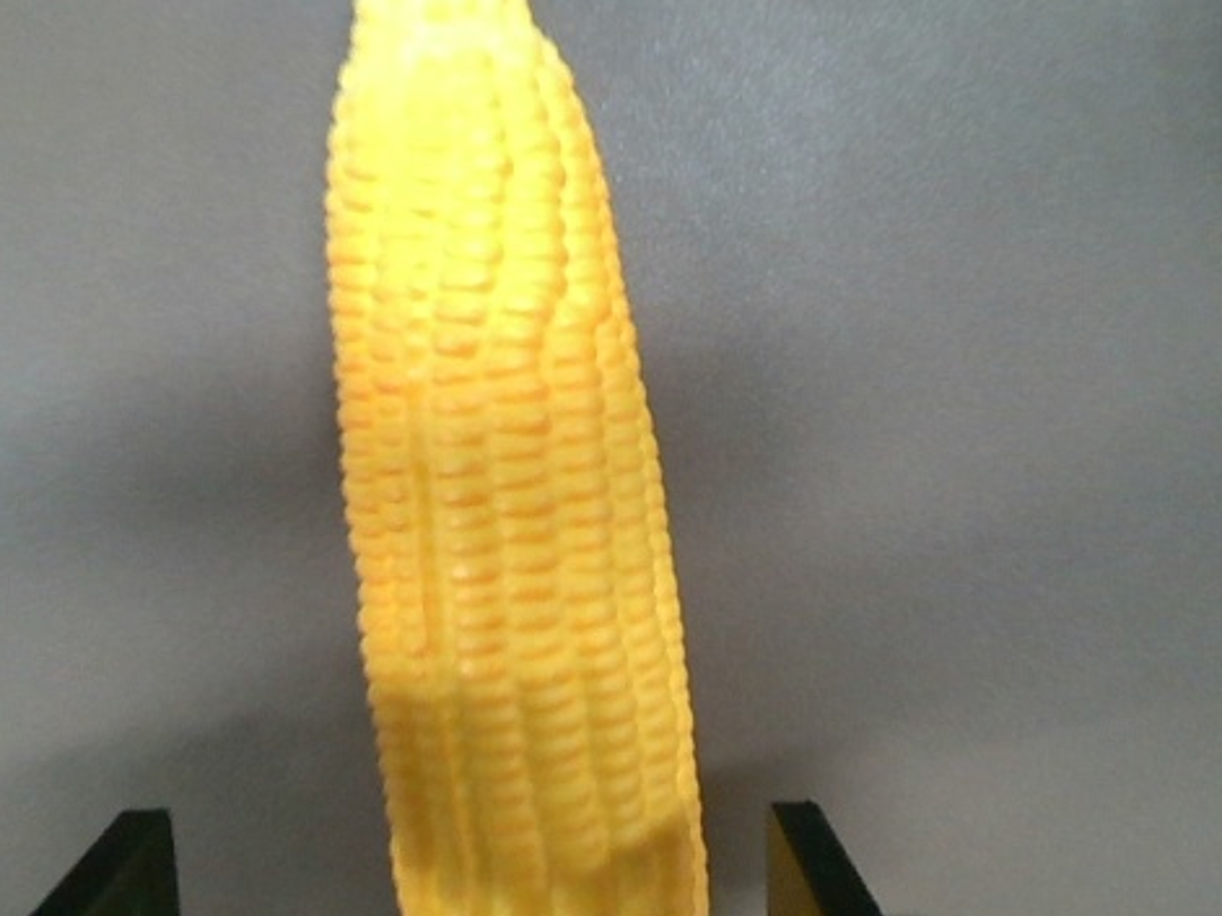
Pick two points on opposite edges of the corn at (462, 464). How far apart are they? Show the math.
Actual size ~ 4.7 cm
Edge pixels: (343, 481), (655, 439)
Apparent size = sqrt((655 - 343)**2 + (481 - 439)**2) = 315 px
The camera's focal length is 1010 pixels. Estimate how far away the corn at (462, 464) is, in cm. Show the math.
Distance from the camera = focal length * actual size / apparent size = 1010 * 4.7 / 315 = 15.1 cm
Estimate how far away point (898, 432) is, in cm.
17.6
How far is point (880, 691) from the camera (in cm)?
18.4
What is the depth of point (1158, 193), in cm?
16.9
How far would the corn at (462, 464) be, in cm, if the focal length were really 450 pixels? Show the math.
Distance from the camera = focal length * actual size / apparent size = 450 * 4.7 / 315 = 6.7 cm
